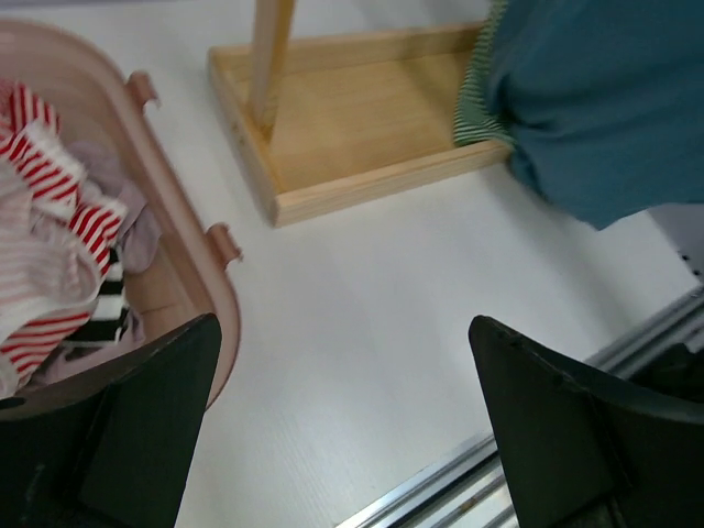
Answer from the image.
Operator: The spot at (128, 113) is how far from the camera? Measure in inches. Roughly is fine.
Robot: 16 inches
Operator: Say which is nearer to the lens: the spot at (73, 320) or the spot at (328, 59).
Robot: The spot at (73, 320)
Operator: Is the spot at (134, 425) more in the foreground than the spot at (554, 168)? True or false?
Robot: True
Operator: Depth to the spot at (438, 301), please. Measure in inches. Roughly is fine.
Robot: 21 inches
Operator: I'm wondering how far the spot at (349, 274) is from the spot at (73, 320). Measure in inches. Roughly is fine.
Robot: 11 inches
